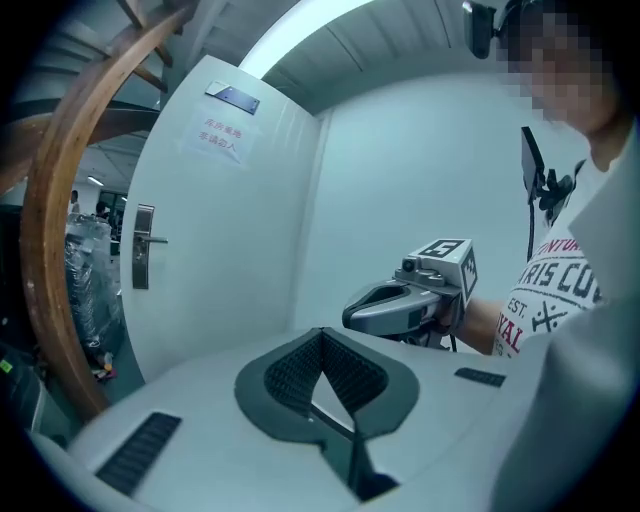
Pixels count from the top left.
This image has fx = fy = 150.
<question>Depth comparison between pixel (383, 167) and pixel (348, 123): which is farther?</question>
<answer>Pixel (348, 123).</answer>
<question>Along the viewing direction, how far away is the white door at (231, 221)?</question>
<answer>65.2 cm.</answer>
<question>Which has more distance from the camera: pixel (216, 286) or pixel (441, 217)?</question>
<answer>Pixel (216, 286).</answer>
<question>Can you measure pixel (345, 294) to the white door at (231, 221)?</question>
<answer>66.3 cm.</answer>
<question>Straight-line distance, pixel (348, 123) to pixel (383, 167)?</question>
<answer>46.0 cm.</answer>
